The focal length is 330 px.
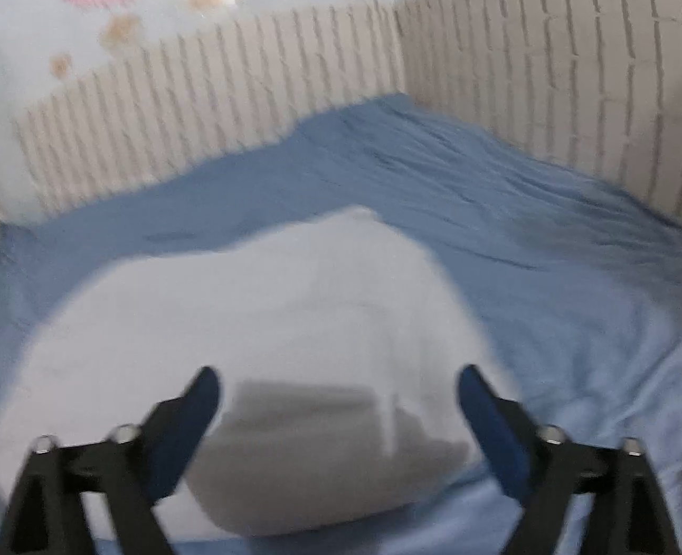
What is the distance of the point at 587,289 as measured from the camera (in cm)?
35.6

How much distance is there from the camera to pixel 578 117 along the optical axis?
57.1 cm

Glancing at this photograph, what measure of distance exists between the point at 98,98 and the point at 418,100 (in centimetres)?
138.4

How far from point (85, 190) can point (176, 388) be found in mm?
1424

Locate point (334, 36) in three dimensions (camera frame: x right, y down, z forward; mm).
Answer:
(-26, -1019, 1094)

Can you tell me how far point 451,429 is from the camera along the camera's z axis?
18.1 centimetres

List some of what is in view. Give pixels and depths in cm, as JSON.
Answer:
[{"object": "garment", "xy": [252, 341], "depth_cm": 23.2}, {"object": "brick-pattern wall panel", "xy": [574, 61], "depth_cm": 49.8}]

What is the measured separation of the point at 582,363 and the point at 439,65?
1.18 metres

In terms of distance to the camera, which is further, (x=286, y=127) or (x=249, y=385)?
(x=286, y=127)

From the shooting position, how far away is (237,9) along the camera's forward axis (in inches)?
36.02

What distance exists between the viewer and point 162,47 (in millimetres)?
899

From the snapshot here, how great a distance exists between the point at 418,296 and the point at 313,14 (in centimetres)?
135.5

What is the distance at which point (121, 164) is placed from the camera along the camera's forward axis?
1.09 metres

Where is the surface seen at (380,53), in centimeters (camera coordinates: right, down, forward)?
(17.7, -99.4, 118.6)

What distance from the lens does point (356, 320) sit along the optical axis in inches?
9.63

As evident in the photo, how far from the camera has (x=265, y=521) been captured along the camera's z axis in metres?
0.16

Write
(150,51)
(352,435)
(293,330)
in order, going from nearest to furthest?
(352,435) → (293,330) → (150,51)
